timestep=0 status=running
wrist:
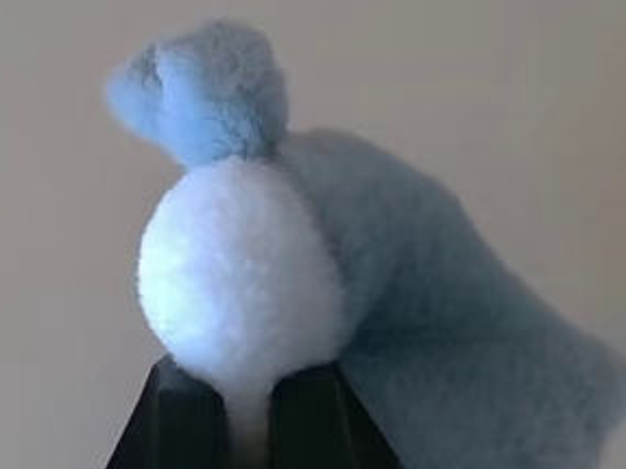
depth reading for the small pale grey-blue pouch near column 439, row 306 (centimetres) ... 12.9
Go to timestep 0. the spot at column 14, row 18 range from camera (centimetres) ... 26.0
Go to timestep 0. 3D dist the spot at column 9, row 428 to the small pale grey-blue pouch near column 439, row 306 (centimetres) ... 12.4
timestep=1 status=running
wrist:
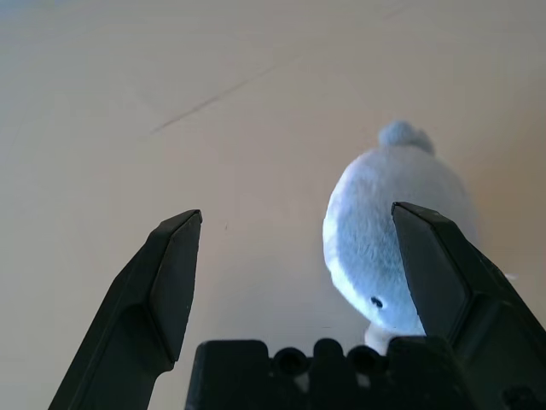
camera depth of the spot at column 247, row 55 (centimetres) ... 37.2
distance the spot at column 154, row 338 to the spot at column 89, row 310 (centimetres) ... 16.1
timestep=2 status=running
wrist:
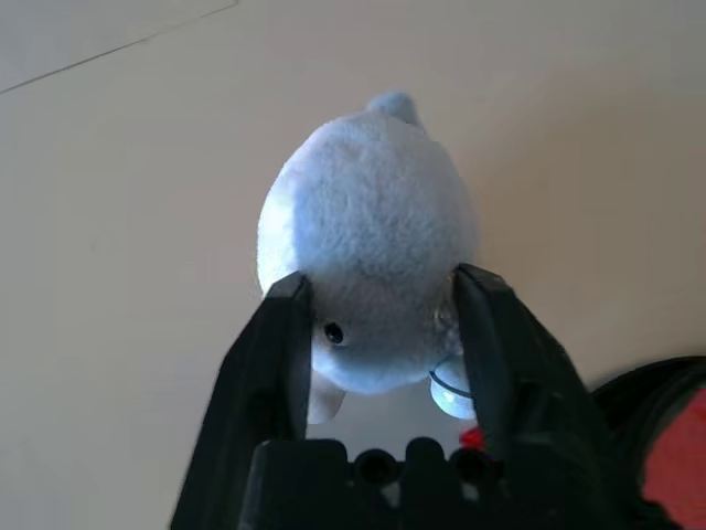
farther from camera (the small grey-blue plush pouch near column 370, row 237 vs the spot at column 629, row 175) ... spot at column 629, row 175
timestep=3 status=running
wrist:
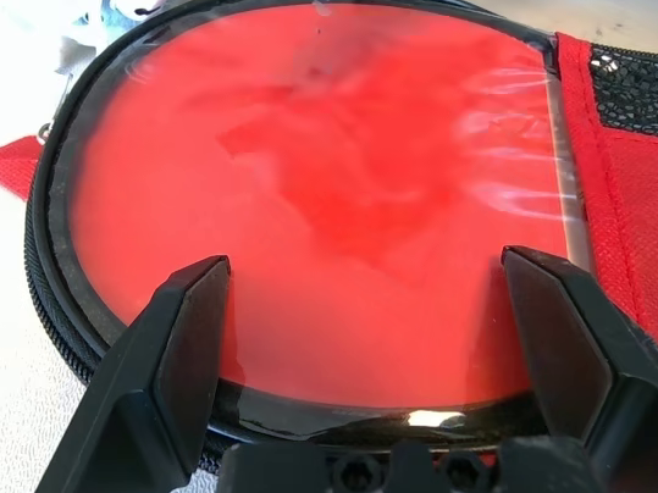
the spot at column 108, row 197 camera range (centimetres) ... 13.3
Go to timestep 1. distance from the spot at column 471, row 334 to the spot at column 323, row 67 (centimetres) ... 30.0
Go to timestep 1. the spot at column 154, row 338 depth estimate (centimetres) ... 8.1
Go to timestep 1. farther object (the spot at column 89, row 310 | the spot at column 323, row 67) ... spot at column 323, row 67
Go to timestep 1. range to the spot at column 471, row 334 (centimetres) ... 7.5
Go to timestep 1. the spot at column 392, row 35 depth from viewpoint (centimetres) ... 33.9
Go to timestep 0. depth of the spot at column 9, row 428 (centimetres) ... 20.2
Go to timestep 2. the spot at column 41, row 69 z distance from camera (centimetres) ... 24.9
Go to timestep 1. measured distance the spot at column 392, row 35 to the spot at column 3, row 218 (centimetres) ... 39.9
